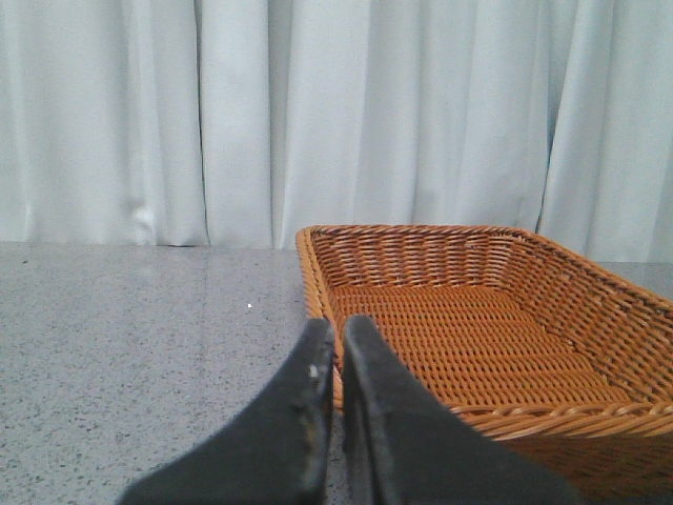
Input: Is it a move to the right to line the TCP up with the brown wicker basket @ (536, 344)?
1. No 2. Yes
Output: 2
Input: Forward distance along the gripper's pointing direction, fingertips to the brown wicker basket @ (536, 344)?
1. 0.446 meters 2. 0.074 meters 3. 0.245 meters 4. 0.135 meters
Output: 3
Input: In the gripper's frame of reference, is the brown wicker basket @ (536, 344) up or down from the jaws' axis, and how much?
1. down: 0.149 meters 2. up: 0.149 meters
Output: 1
